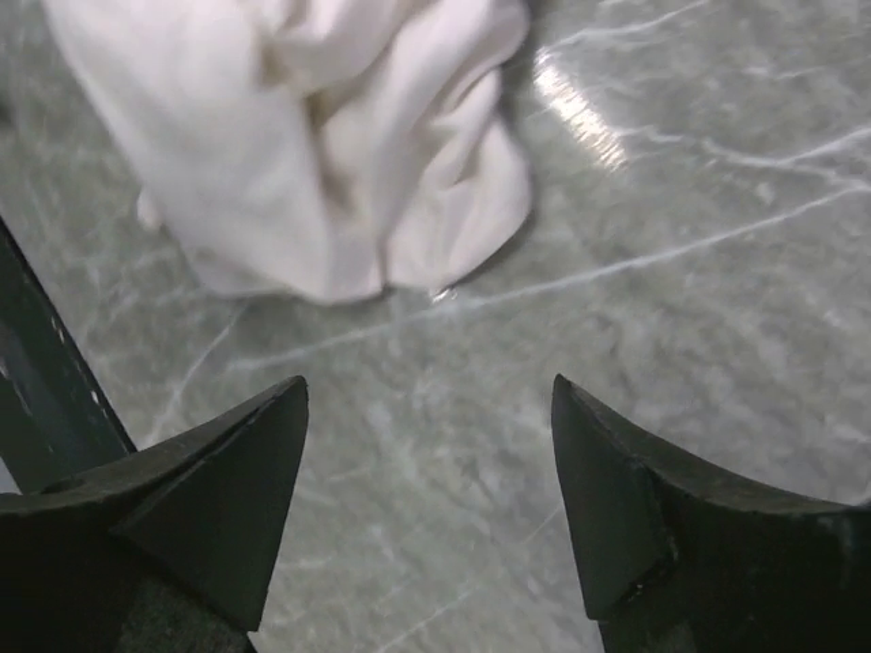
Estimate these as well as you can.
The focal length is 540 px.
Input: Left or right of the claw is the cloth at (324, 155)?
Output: Left.
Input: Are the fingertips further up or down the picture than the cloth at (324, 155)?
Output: Down.
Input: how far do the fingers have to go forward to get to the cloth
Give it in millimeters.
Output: 151 millimetres.
